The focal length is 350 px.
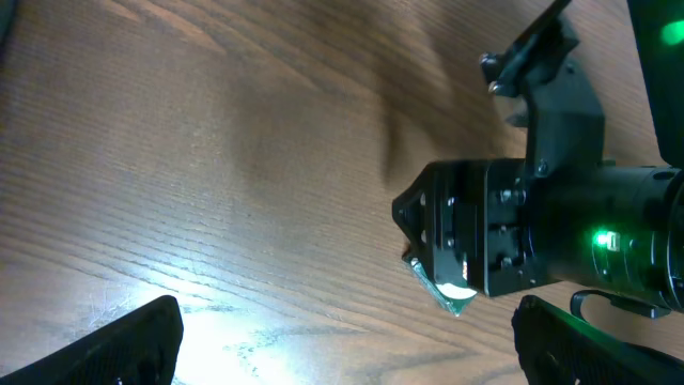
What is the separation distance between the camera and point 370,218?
0.290 metres

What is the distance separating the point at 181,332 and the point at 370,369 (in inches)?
9.14

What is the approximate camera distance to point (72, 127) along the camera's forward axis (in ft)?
0.750

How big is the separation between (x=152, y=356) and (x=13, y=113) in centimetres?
23.2

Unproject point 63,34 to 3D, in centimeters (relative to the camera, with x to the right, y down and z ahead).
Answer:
(-18.6, -10.5, 22.7)

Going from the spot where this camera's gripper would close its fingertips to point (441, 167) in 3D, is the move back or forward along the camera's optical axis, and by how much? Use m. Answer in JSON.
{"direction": "forward", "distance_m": 0.080}

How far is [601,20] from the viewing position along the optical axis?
365 millimetres

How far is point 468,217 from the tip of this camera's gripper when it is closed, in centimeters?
9.7

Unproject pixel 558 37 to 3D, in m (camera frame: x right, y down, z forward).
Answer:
(0.108, -0.078, 0.173)

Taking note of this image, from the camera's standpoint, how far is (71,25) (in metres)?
0.228

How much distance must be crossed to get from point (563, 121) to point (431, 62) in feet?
0.540

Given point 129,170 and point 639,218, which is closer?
point 639,218

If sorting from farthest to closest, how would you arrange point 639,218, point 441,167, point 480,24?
point 480,24 > point 441,167 > point 639,218

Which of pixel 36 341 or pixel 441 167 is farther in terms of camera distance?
pixel 36 341

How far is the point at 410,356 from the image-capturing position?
30.2 centimetres

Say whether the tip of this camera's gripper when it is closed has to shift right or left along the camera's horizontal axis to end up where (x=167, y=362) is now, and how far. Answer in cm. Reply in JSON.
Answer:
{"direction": "left", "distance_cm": 4.5}

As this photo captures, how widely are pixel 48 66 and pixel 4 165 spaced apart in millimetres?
69

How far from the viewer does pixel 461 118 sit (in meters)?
0.315

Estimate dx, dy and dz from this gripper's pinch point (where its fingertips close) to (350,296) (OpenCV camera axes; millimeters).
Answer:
(5, 51, 191)

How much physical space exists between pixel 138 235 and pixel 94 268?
0.112 ft

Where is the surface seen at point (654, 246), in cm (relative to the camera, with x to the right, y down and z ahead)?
(10.7, 1.8, 11.9)

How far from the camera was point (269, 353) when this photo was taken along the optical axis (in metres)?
0.267

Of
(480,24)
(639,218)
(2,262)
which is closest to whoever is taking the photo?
(639,218)

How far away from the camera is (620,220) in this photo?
0.129 metres

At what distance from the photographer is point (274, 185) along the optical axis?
0.267 metres

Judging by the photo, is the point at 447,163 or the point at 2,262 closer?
the point at 447,163

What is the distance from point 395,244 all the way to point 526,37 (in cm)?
18.1
